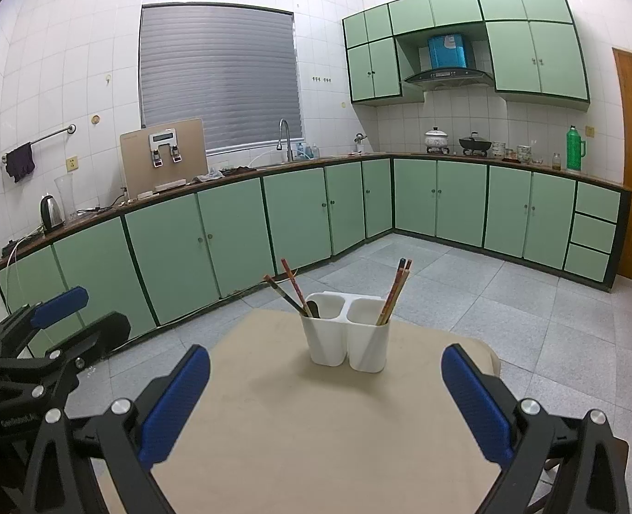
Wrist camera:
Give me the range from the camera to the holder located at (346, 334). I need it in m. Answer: Roughly 0.45 m from the viewpoint.
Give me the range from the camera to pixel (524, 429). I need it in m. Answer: Roughly 0.06 m from the viewpoint.
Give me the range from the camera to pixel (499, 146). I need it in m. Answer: Roughly 1.73 m from the viewpoint.
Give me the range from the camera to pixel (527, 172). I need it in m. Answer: Roughly 1.54 m from the viewpoint.
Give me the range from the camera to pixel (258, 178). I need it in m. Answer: Roughly 1.69 m from the viewpoint.
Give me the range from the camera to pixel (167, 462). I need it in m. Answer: Roughly 0.31 m from the viewpoint.
